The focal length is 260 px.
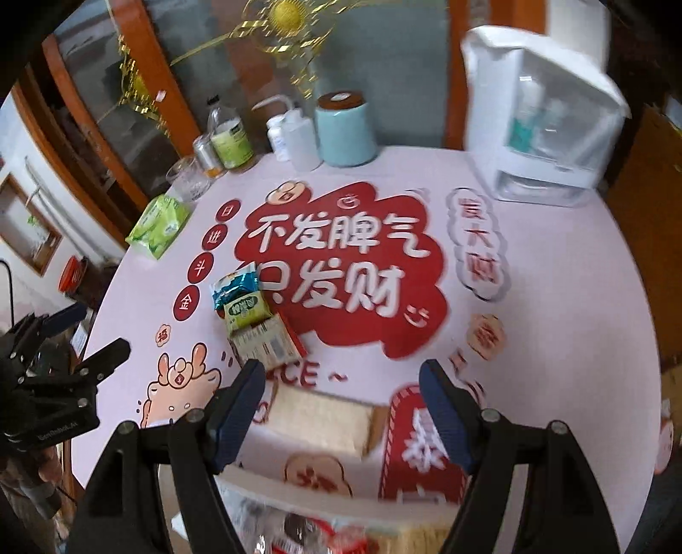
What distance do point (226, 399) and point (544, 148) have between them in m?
0.48

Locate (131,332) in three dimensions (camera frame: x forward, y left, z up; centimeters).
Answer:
(35.6, 38.4, -7.1)

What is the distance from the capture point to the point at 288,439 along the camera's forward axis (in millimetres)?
253

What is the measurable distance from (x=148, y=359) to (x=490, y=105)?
65.2 centimetres

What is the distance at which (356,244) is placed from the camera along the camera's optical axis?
0.37m

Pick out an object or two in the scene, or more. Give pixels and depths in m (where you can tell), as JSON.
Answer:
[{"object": "pink printed table", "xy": [554, 324], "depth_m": 0.262}, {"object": "yellow-green packet", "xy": [248, 314], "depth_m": 0.318}, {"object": "teal canister", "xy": [343, 129], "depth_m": 0.391}, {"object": "blurred wrapped snack", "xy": [307, 528]}, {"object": "red-edged carton", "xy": [267, 342], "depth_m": 0.298}, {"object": "white appliance", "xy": [541, 119]}]

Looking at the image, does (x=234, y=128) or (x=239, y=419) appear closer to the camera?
(x=239, y=419)

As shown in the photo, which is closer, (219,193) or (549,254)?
(549,254)

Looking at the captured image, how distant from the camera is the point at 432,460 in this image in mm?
221

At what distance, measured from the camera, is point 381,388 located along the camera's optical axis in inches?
10.55

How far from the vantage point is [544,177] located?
287 mm

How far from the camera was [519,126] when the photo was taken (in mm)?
259

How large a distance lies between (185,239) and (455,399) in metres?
0.52

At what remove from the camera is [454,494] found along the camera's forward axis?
0.640 feet

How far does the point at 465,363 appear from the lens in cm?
26.5

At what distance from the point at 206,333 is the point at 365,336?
22.2 centimetres

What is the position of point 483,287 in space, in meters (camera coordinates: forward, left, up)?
(0.305, -0.185, 0.007)

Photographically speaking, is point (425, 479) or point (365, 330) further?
point (365, 330)
